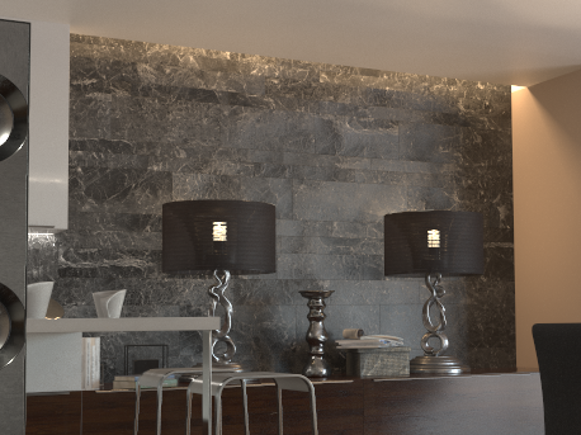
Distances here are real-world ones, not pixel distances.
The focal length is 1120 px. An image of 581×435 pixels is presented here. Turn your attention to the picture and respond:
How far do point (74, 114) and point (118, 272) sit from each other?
2.84ft

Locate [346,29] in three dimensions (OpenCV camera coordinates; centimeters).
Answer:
(30, -97, 584)

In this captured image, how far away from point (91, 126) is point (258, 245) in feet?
3.74

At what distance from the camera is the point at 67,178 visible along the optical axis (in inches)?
229

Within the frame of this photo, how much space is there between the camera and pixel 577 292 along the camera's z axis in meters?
6.53

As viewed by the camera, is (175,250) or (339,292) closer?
(175,250)

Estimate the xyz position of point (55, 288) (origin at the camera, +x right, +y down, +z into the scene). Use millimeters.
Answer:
(-1204, 373, 6098)

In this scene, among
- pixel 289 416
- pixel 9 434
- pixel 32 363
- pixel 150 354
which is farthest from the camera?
pixel 150 354

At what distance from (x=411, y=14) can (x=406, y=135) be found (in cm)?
152

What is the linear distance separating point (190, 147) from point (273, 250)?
0.84 m

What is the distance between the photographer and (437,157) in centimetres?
703

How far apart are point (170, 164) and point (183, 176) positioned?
10 centimetres

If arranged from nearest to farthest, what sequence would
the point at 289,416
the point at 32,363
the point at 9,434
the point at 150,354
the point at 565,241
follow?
the point at 9,434 → the point at 32,363 → the point at 289,416 → the point at 150,354 → the point at 565,241

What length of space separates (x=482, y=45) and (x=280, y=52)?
1133 millimetres

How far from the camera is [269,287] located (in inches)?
257

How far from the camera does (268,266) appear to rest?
595 cm

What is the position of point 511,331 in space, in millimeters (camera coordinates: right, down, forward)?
(1430, 742, 7125)

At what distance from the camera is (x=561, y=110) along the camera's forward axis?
22.2ft

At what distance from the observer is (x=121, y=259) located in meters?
6.24

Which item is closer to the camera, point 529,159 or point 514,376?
point 514,376

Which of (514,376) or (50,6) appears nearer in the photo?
(50,6)

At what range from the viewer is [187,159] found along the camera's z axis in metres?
6.42

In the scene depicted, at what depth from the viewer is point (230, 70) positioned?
657 centimetres
